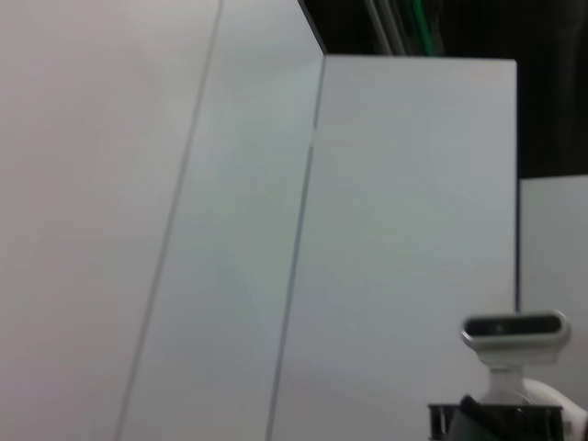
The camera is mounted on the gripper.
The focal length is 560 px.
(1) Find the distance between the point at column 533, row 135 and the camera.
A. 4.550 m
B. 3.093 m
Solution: B
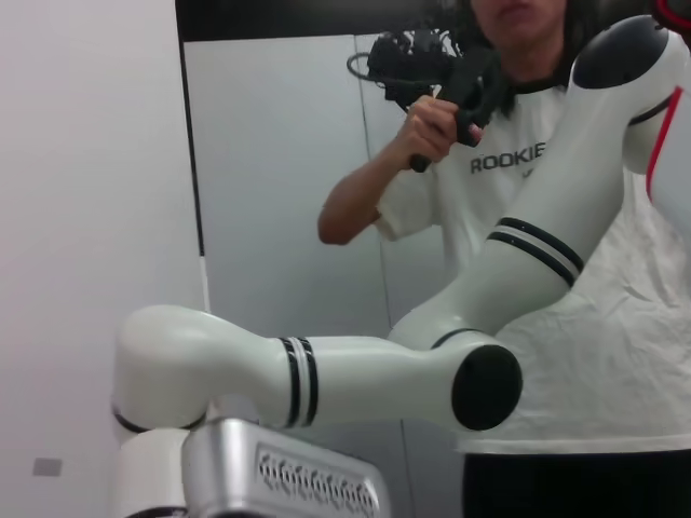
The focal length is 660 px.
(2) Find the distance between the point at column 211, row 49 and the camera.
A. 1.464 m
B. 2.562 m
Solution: A
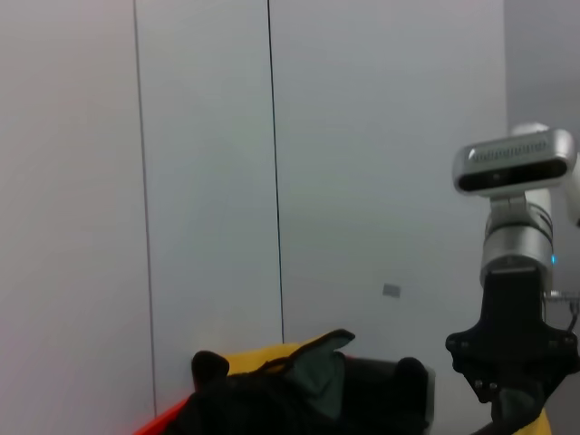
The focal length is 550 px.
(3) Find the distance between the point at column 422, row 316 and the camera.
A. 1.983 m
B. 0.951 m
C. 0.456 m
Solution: B
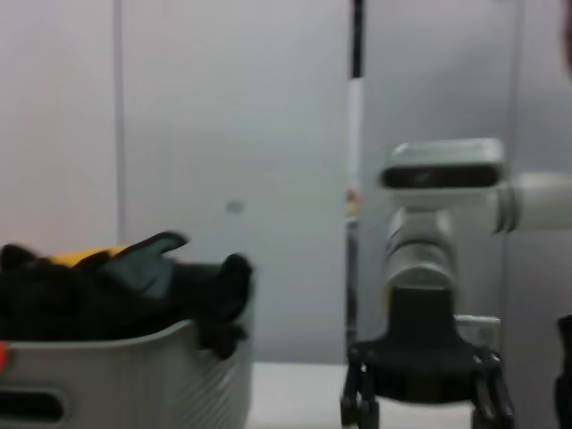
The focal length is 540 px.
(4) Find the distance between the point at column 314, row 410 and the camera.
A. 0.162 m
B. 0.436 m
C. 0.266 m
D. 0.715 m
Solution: D
